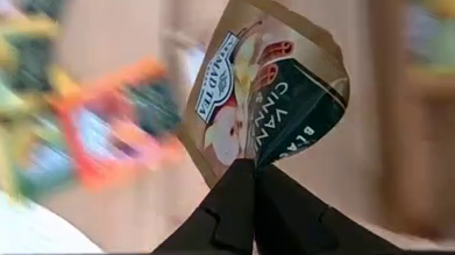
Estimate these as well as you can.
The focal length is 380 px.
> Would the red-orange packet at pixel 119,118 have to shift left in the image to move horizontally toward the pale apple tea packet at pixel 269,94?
no
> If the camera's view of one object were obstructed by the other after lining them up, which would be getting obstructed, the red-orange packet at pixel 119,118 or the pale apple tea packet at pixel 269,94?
the red-orange packet
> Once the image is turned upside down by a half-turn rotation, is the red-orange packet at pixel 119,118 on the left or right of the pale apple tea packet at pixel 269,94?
right
